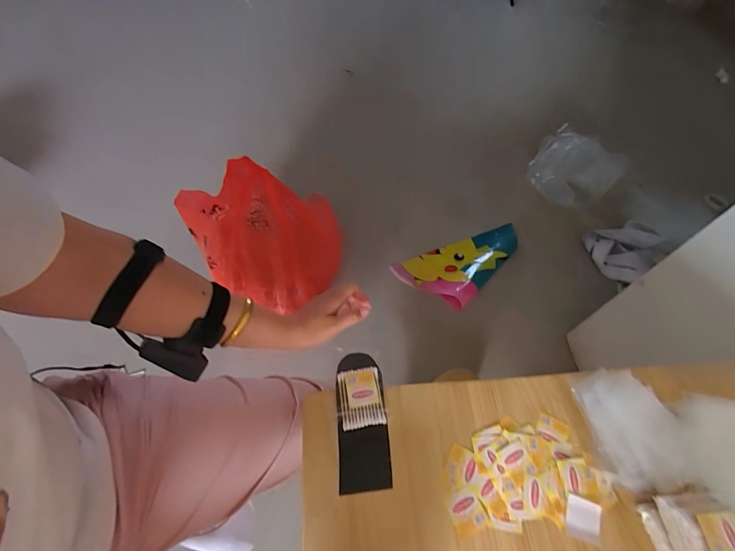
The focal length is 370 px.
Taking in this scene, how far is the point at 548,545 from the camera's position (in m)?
0.415

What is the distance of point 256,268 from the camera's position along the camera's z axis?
96.8cm

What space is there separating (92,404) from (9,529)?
0.262 m

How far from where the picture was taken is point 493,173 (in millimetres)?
1668

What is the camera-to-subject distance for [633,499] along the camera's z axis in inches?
17.34

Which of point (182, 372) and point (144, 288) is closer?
point (144, 288)

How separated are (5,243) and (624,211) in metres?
1.751

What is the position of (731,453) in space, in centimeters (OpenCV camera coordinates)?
(44.7, 21.8, 45.7)

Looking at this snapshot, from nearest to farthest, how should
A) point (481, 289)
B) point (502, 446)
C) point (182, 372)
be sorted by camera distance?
point (182, 372)
point (502, 446)
point (481, 289)

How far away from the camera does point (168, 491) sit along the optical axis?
1.297 ft

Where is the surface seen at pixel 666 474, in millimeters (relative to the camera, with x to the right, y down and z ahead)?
(363, 241, 451)

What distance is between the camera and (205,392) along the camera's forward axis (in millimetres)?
486

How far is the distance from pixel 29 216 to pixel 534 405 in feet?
1.835

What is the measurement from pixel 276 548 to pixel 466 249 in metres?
1.001

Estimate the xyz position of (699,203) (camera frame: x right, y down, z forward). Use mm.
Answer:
(1108, -241, 1243)

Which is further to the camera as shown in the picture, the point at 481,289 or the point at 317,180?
the point at 317,180

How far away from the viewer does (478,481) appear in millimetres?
448

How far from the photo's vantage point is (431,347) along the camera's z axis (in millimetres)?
1080

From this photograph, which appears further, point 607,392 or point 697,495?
point 607,392

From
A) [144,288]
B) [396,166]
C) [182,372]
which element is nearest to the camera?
[144,288]

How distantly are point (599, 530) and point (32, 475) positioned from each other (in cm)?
52.9

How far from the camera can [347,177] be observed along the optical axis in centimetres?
179.0

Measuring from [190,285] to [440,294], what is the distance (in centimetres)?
89.9
